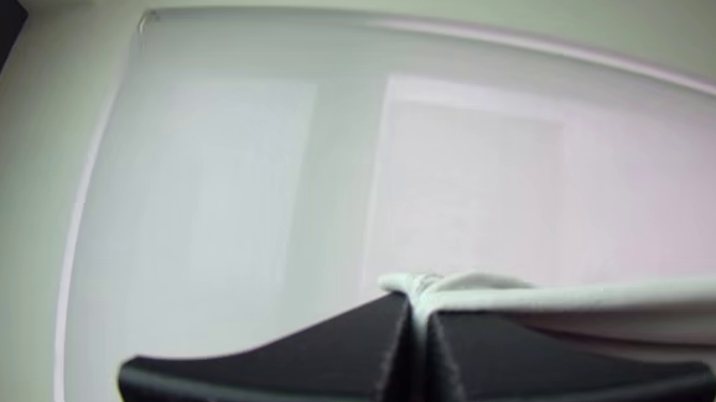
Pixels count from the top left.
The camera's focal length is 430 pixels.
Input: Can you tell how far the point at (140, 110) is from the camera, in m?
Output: 0.779 meters
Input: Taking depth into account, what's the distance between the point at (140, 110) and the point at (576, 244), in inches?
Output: 33.8 inches
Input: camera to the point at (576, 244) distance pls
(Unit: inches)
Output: 25.6 inches
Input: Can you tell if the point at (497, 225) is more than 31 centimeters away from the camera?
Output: yes
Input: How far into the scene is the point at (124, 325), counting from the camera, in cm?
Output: 70.3 centimeters
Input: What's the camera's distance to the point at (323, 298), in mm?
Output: 681 millimeters
